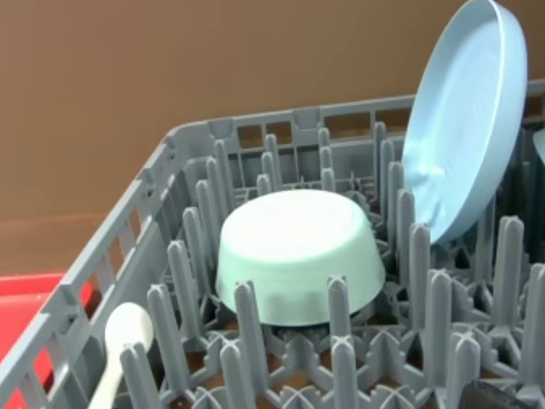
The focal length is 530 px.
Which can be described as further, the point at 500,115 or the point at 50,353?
the point at 500,115

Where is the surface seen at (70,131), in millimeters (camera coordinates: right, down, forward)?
(-247, -89, 616)

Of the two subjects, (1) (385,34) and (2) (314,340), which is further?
(1) (385,34)

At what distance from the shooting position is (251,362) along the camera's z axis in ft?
1.054

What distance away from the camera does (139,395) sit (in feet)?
0.883

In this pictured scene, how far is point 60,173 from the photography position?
0.639 meters

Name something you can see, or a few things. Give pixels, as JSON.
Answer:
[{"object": "white spoon", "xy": [114, 367]}]

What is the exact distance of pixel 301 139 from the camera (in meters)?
0.596

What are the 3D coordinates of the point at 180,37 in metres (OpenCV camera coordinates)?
(-0.102, -0.183, 0.570)

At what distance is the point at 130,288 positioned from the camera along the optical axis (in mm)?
397

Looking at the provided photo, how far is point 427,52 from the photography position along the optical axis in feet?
1.875

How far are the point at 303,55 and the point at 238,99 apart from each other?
0.085 meters

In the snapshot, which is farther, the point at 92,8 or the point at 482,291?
the point at 92,8

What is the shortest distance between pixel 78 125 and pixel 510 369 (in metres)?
0.509

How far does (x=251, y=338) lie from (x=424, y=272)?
12.0cm

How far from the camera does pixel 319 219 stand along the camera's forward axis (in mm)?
361

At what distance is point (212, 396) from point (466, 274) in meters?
0.226

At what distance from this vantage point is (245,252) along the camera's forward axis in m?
0.341
